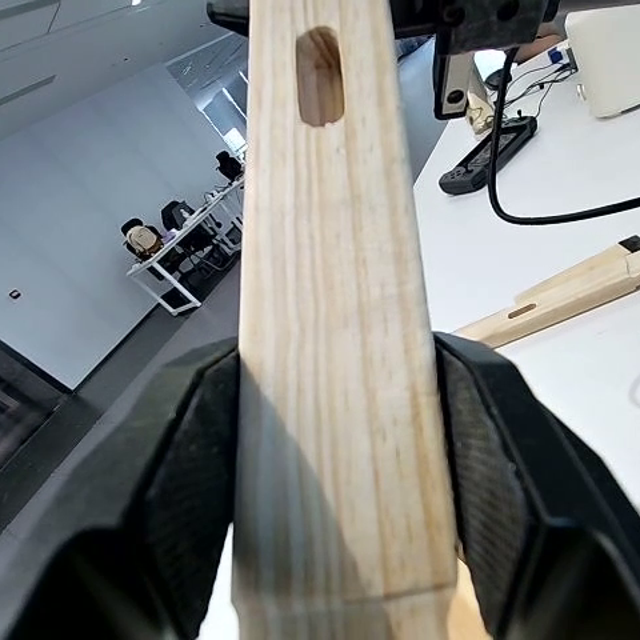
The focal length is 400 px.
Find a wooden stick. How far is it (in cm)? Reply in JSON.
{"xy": [346, 536], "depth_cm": 7.3}
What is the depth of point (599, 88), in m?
0.707
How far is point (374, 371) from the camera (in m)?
0.081
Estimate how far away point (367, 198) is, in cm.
9.5
